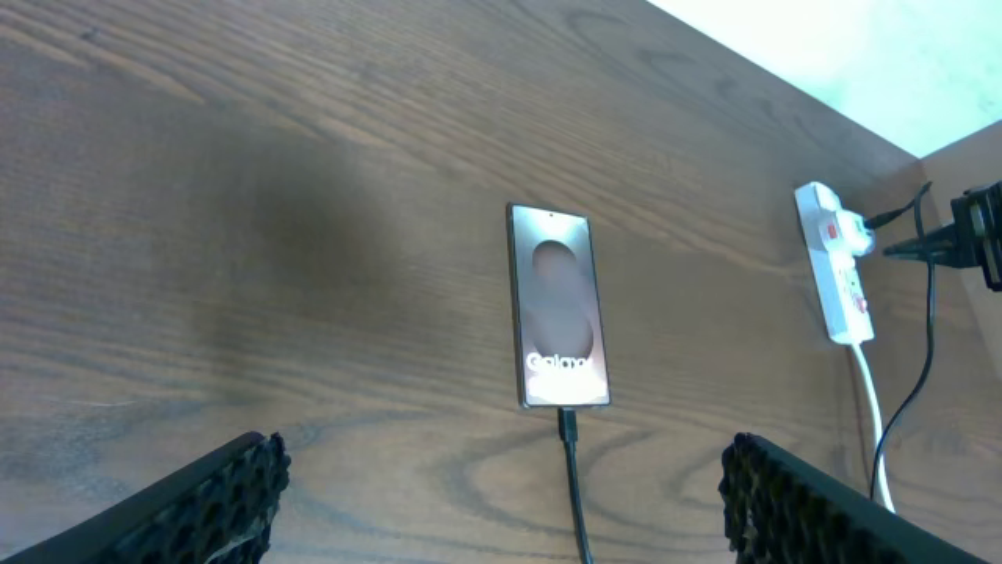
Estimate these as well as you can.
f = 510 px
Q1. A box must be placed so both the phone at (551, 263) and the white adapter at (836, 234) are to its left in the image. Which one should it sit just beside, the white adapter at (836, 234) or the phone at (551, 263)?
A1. the white adapter

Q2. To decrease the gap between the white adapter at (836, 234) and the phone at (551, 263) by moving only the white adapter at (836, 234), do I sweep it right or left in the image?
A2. left

